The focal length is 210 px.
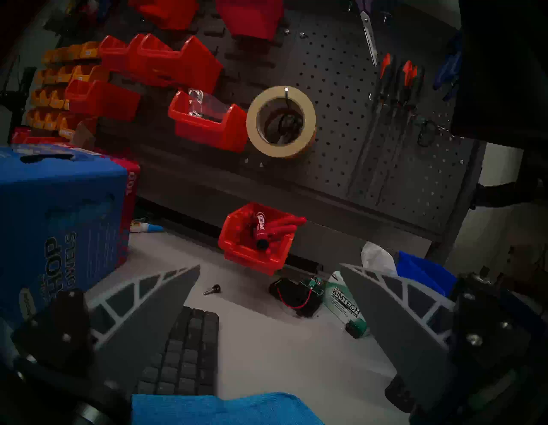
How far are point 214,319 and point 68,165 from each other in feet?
0.890

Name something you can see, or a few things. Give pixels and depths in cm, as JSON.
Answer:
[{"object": "Kimtech tissue box", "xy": [346, 302], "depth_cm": 39.7}, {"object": "keyboard", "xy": [184, 350], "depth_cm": 21.8}, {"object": "small screw", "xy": [214, 290], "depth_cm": 36.7}]

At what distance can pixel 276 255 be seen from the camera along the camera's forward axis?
312mm

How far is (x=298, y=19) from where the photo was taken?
40.2cm

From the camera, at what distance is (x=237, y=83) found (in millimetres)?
447

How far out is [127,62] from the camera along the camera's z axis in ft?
1.096

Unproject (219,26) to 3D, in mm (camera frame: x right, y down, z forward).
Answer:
(-122, -438, 430)

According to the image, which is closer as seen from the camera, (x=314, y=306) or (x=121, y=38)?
(x=314, y=306)

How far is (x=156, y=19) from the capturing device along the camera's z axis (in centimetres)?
38.1

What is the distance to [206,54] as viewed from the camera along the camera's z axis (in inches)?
14.22

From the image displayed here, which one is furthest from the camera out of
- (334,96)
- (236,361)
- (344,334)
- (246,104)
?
(246,104)

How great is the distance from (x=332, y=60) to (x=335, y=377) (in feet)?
1.890

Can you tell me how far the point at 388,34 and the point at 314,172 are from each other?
35.3cm

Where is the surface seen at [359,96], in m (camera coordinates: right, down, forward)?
(0.187, -0.241, 0.412)

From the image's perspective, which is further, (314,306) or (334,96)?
(334,96)

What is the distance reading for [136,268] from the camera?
0.356 meters

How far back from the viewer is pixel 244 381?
22.1cm

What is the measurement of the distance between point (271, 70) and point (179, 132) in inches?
10.01
